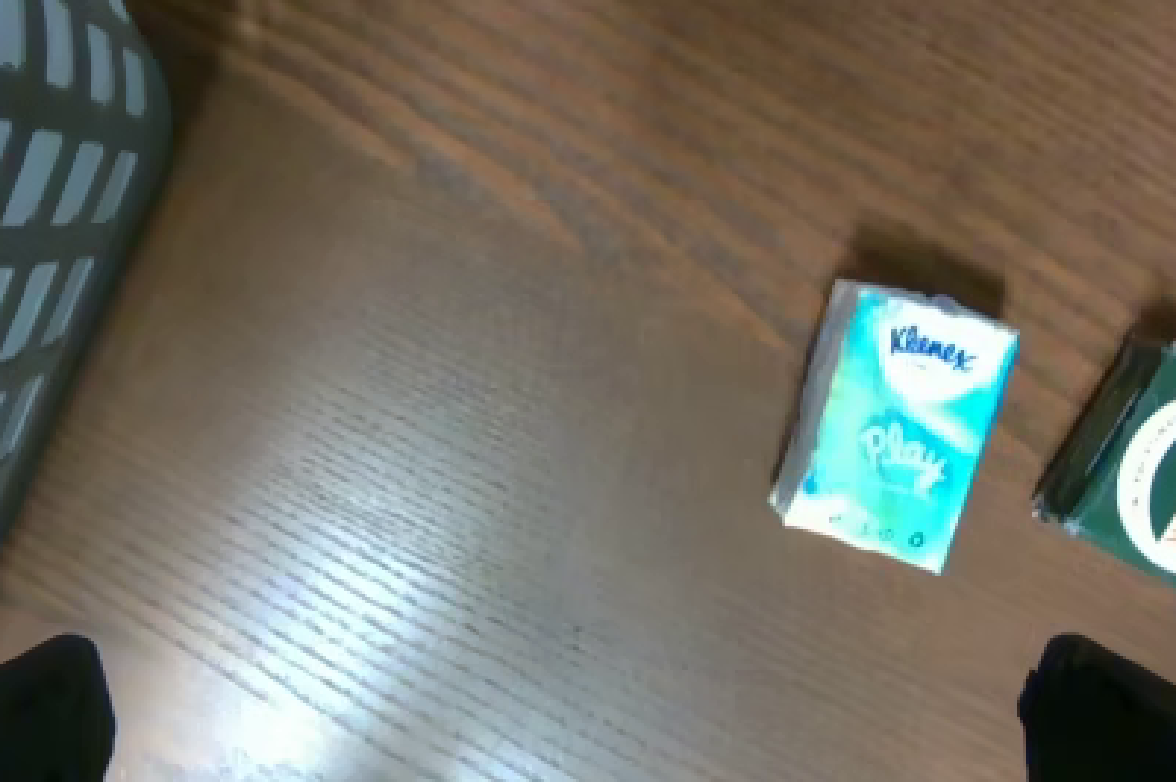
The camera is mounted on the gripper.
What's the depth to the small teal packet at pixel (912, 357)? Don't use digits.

Twenty-seven centimetres.

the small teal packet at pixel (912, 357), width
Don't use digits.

Five centimetres.

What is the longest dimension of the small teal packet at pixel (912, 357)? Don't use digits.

Seven centimetres.

